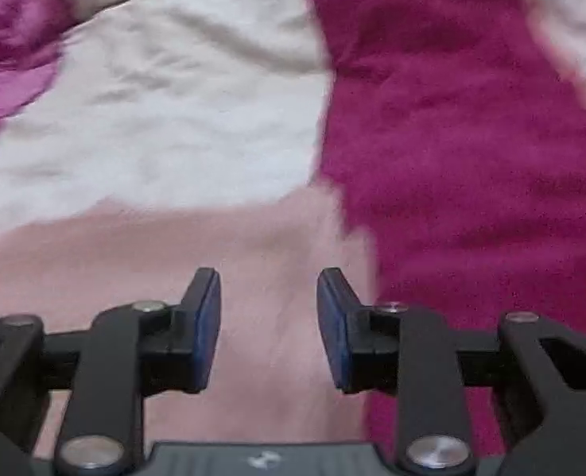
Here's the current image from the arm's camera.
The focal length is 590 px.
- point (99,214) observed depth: 32.2 cm
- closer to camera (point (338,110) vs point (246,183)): Point (246,183)
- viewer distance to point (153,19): 51.6 cm
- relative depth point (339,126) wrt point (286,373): 16.4 cm
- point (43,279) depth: 29.7 cm
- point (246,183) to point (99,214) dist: 8.8 cm
